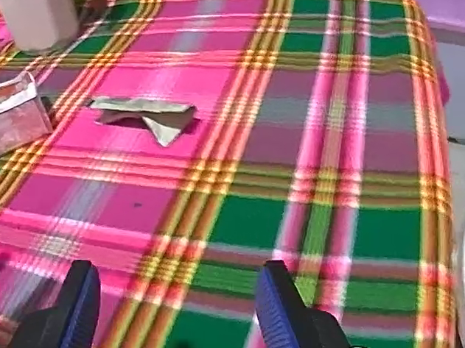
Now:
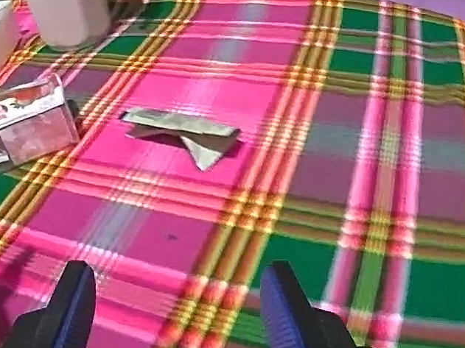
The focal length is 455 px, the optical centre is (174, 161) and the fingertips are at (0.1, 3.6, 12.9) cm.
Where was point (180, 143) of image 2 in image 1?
[143, 124]
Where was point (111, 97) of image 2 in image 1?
[81, 91]
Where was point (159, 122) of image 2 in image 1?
[123, 106]
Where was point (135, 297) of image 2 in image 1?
[104, 258]
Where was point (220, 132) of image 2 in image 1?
[177, 109]
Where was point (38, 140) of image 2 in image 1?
[15, 132]
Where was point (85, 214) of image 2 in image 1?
[59, 192]
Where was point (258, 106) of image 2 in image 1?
[214, 87]
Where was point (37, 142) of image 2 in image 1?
[14, 133]
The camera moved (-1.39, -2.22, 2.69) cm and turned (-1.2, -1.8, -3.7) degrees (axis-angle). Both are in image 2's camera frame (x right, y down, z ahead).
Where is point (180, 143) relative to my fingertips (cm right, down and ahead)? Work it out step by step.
In image 1: (143, 124)
Lens distortion: small
With the camera's turn undone = (143, 124) rotated by (1.2, 1.8, 3.7) degrees = (160, 113)
Parallax in y = 113 − 143 = -30 px
Pixels from centre = 113 − 161 = -48 px
Depth = (focal length × move down − pixels from centre × move ahead) / parallax = (455 × (-2.22) − (-48) × 2.69) / (-30) = (-1010.1 − (-129.12)) / (-30) = -880.98 / (-30) = 29.4 cm
Right of the camera = (x − centre x) × depth / focal length = (180 − 174) × 29.4 / 455 = 0.4 cm
Down from the camera = (y − centre y) × depth / focal length = (143 − 161) × 29.4 / 455 = -1.2 cm
From the fingertips = (right, down, depth) − fingertips = (0.4, -1.2, 29.4) − (0.1, 3.6, 12.9) = (0.3, -4.8, 16.5) cm
Between the fingers? no
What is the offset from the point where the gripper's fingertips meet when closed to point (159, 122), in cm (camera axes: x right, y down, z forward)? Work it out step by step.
In image 1: (123, 106)
Lens distortion: small
With the camera's turn undone = (123, 106) rotated by (1.2, 1.8, 3.7) degrees = (141, 94)
Parallax in y = 94 − 122 = -28 px
Pixels from centre = 94 − 161 = -67 px
Depth = (focal length × move down − pixels from centre × move ahead) / parallax = (455 × (-2.22) − (-67) × 2.69) / (-28) = (-1010.1 − (-180.23)) / (-28) = -829.87 / (-28) = 29.6 cm
Right of the camera = (x − centre x) × depth / focal length = (159 − 174) × 29.6 / 455 = -1.0 cm
Down from the camera = (y − centre y) × depth / focal length = (122 − 161) × 29.6 / 455 = -2.5 cm
From the fingertips = (right, down, depth) − fingertips = (-1.0, -2.5, 29.6) − (0.1, 3.6, 12.9) = (-1.1, -6.1, 16.7) cm
Between the fingers? no
